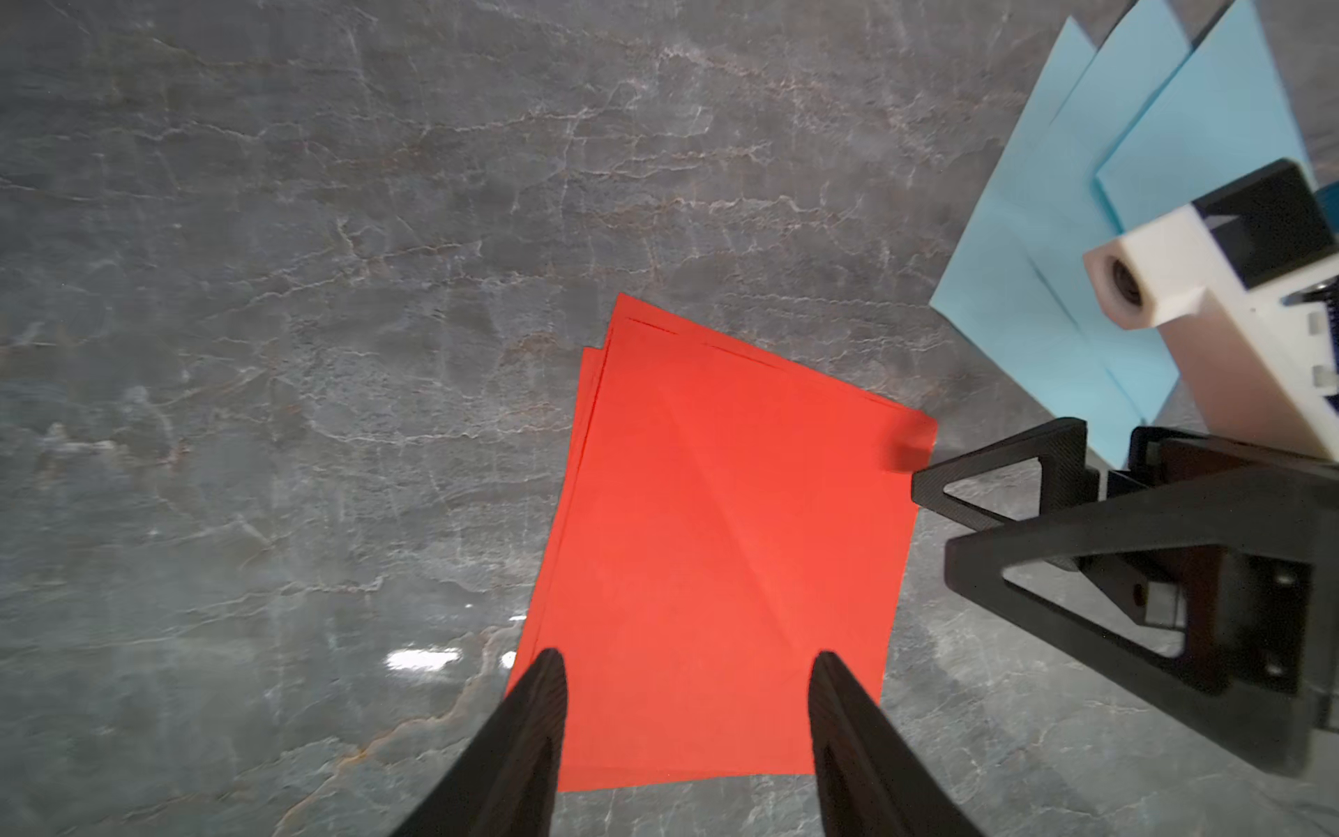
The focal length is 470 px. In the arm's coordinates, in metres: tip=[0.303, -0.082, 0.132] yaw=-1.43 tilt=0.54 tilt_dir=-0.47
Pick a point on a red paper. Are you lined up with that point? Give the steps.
Red paper: at (736, 518)
Where the gripper would land: (591, 522)
Gap right in the image ≈ 0.072 m
Gap up in the image ≈ -0.003 m
Image right, in the arm's axes = (cos(yaw), sin(yaw)) = (cos(-1.43), sin(-1.43)) = (0.140, -0.990)
Image up, in the arm's axes = (-sin(yaw), cos(yaw)) = (0.990, 0.140)
Move = gap right × image right + gap up × image up = 0.072 × (0.140, -0.990) + (-0.003) × (0.990, 0.140) = (0.007, -0.072) m
New position = tip + move = (0.303, -0.082) + (0.007, -0.072) = (0.310, -0.154) m
Distance to move = √(0.007² + (-0.072)²) = 0.072 m
Lined up (within 0.02 m)? 0.072 ≥ 0.02, so no
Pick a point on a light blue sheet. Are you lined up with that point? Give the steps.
Light blue sheet: at (992, 294)
Where the gripper would land: (591, 522)
Gap right in the image ≈ 0.234 m
Gap up in the image ≈ 0.109 m
Image right, in the arm's axes = (cos(yaw), sin(yaw)) = (cos(-1.43), sin(-1.43)) = (0.140, -0.990)
Image up, in the arm's axes = (-sin(yaw), cos(yaw)) = (0.990, 0.140)
Move = gap right × image right + gap up × image up = 0.234 × (0.140, -0.990) + 0.109 × (0.990, 0.140) = (0.141, -0.216) m
New position = tip + move = (0.303, -0.082) + (0.141, -0.216) = (0.444, -0.298) m
Distance to move = √(0.141² + (-0.216)²) = 0.258 m
Lined up (within 0.02 m)? 0.258 ≥ 0.02, so no
